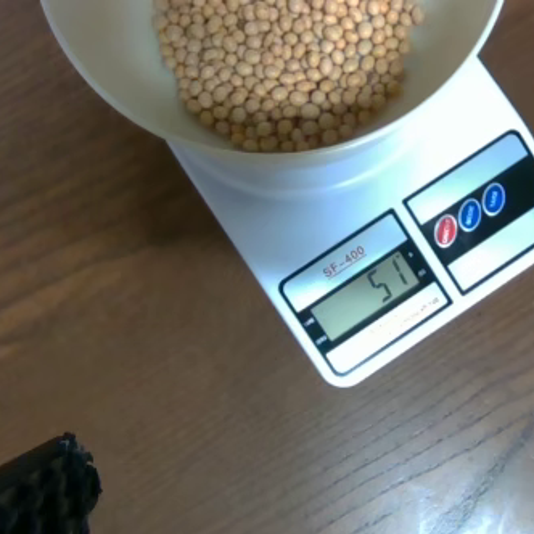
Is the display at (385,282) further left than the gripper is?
No.

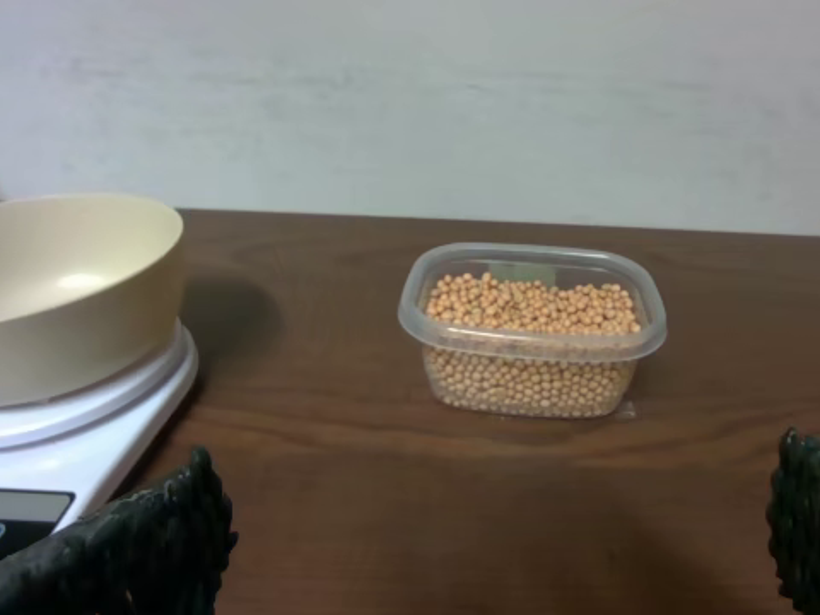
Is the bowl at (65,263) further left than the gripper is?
Yes.

